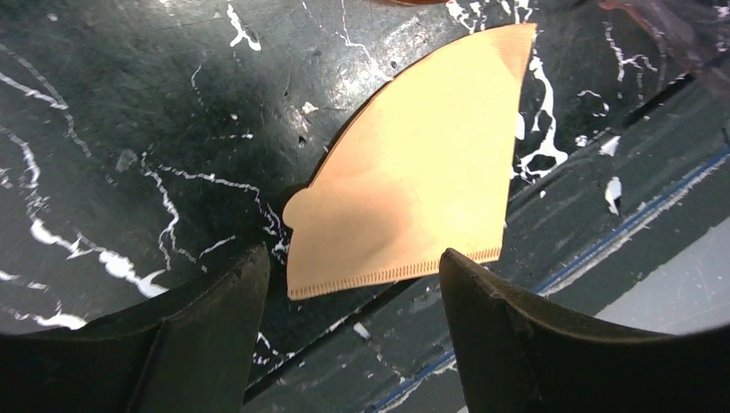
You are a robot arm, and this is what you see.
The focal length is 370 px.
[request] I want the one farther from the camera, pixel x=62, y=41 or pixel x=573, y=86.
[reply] pixel x=573, y=86
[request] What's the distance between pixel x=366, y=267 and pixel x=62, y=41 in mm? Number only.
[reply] 141
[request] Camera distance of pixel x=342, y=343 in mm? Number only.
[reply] 199
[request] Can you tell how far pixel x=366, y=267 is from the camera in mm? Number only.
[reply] 180
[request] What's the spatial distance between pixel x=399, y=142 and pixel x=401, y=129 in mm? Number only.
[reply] 6
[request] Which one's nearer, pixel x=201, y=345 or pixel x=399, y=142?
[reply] pixel x=201, y=345
